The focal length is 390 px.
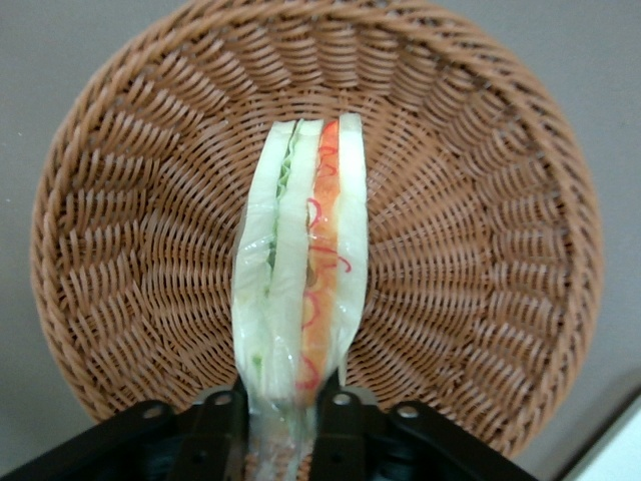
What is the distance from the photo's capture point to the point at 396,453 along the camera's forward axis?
10.5 centimetres

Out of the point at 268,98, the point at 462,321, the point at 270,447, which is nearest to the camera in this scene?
the point at 270,447

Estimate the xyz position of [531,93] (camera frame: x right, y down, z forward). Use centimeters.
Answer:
(9.3, -6.8, 17.3)

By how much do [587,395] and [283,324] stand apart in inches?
9.62

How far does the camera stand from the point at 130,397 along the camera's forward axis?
0.23 m

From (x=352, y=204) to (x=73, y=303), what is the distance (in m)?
0.17

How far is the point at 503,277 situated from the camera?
230 millimetres

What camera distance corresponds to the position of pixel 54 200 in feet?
0.64

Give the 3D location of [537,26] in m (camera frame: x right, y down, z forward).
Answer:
(0.122, -0.125, 0.221)

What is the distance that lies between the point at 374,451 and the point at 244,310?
6.5 cm

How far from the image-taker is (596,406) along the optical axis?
0.874 ft

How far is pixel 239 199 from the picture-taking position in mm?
231

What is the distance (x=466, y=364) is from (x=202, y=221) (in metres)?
0.19

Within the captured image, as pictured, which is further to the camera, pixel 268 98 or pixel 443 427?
pixel 268 98

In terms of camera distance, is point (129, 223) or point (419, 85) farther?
point (129, 223)

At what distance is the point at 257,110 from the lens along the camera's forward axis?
0.22 metres

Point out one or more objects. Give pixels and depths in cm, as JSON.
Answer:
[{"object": "sandwich", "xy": [301, 261], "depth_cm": 14.7}, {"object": "woven basket", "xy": [481, 252], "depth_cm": 23.5}]

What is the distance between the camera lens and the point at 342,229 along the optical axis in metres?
0.15
